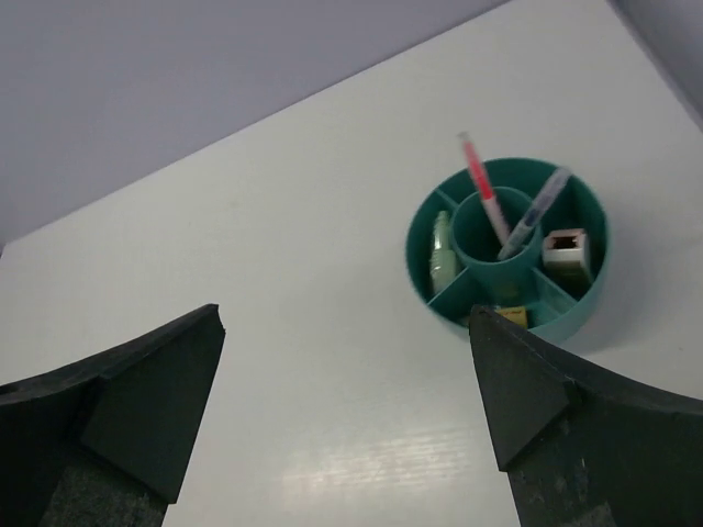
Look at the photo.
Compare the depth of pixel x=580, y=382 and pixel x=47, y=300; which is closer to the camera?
pixel x=580, y=382
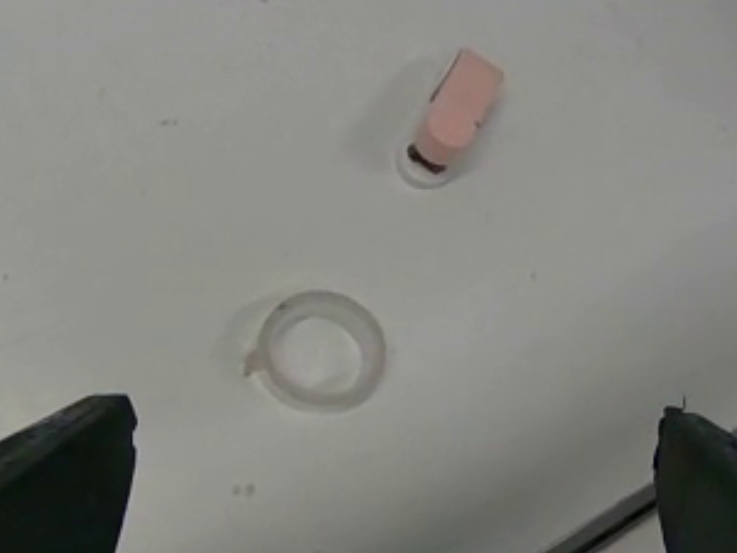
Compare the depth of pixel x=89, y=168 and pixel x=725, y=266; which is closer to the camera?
pixel x=89, y=168
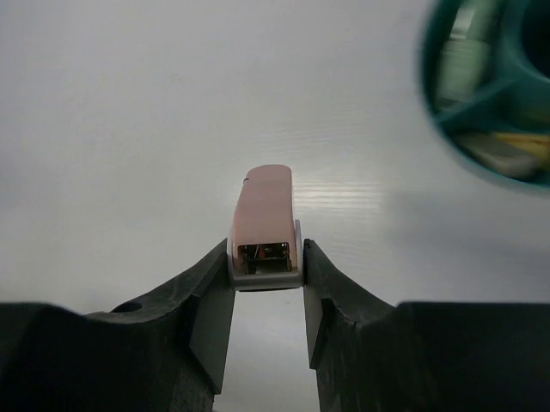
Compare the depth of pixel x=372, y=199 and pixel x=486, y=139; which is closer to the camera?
pixel x=486, y=139
